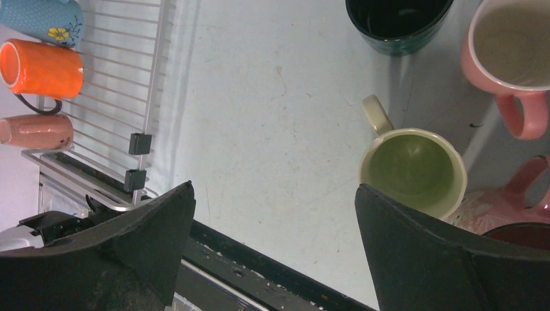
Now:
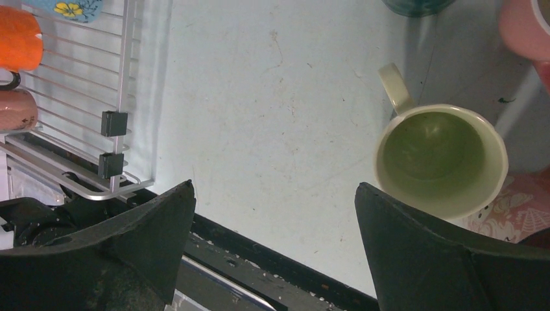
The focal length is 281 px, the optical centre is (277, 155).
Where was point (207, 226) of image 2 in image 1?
[218, 239]
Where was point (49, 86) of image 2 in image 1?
[83, 111]
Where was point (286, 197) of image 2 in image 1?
[289, 211]
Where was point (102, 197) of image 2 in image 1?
[125, 209]
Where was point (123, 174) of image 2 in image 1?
[144, 189]
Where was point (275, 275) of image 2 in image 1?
[279, 285]
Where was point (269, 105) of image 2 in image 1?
[274, 129]
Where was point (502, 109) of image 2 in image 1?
[473, 132]
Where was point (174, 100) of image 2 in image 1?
[191, 124]
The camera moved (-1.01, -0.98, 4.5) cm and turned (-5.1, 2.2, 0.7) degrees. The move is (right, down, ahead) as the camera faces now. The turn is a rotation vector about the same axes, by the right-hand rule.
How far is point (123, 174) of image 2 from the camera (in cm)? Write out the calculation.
Same point in image 1: (144, 189)
Lens distortion: small
With the camera's turn undone = (144, 189) rotated by (5.1, -2.2, -0.7) degrees = (132, 166)
Parallax in x = 132 - 123 = 9 px, too small to triangulate
Depth by eye ≈ 46.5 cm
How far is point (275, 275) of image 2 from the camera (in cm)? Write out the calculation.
Same point in image 1: (279, 285)
Lens distortion: small
With the camera's turn undone = (279, 285) rotated by (5.1, -2.2, -0.7) degrees = (270, 256)
Parallax in y = 256 - 275 = -19 px
Pixels from centre = 256 - 155 = 101 px
Depth = (focal length · move down - pixels from centre · move ahead) / parallax = (281 · (-0.98) - 101 · 4.5) / (-19) = (-275.38 - 454.5) / (-19) = -729.88 / (-19) = 38.4 cm
